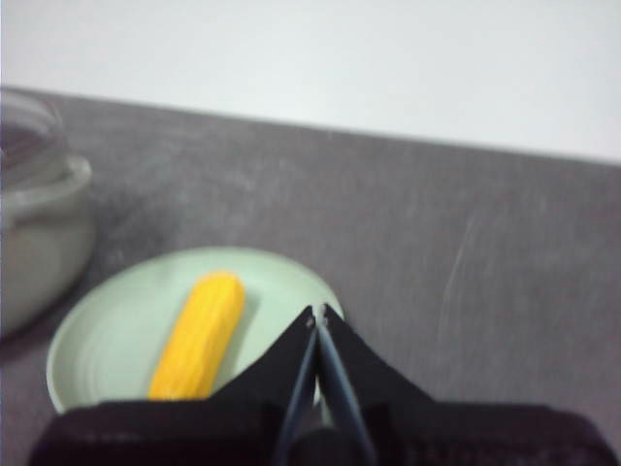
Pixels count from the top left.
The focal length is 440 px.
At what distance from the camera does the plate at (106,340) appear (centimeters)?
32.6
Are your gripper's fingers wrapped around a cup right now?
No, they aren't holding a cup.
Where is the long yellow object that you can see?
The long yellow object is on the plate.
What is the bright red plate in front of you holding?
The plate is pale green, not red; it holds a yellow object.
